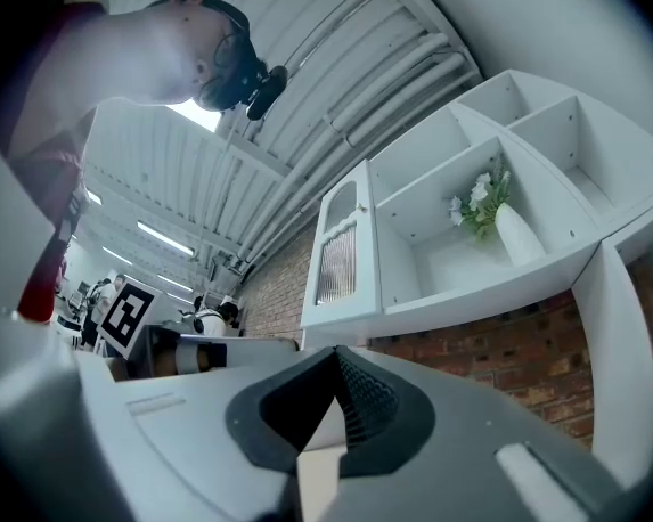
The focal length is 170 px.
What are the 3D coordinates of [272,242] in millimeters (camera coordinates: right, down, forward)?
(-679, -239, 2142)

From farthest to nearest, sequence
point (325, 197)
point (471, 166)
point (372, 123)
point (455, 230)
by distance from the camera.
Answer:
1. point (372, 123)
2. point (325, 197)
3. point (455, 230)
4. point (471, 166)

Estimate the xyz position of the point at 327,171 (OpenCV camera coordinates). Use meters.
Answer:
(0.002, -0.741, 1.337)

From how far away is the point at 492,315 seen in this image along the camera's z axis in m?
0.322

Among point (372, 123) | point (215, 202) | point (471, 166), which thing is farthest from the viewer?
point (215, 202)

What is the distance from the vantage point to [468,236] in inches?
17.47

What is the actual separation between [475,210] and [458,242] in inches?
6.41

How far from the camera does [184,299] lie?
420.1 cm

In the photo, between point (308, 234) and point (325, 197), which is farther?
point (308, 234)

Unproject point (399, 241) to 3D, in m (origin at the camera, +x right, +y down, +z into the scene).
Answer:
(0.241, -0.067, 0.538)

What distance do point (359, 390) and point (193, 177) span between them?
2734 millimetres

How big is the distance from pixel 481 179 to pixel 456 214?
0.364ft

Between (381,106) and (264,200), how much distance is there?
1.679 metres

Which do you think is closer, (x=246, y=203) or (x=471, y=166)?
(x=471, y=166)

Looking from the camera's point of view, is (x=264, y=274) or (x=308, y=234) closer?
(x=308, y=234)

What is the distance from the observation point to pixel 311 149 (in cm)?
119.9

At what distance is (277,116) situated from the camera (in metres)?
1.290

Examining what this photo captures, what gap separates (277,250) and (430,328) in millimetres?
2226

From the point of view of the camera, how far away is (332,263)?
1.847 feet

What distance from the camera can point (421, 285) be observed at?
52.3cm

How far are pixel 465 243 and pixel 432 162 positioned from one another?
0.389m

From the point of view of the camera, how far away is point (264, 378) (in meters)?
0.067

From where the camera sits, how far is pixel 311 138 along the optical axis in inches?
56.98
